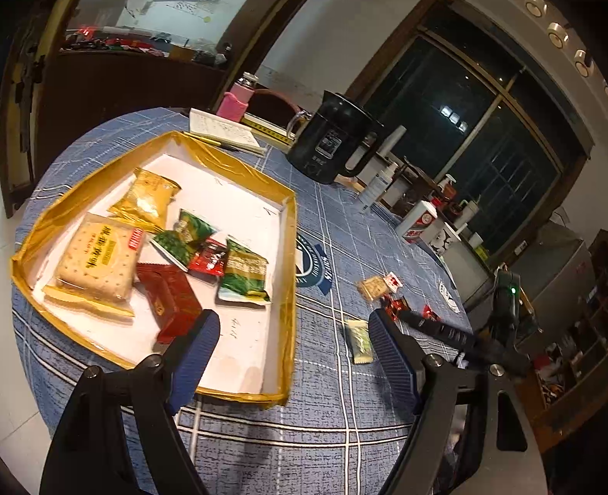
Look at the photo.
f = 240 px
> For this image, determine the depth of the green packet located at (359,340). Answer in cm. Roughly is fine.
26
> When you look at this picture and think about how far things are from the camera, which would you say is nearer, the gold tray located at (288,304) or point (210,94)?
gold tray located at (288,304)
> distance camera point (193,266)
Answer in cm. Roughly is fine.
20
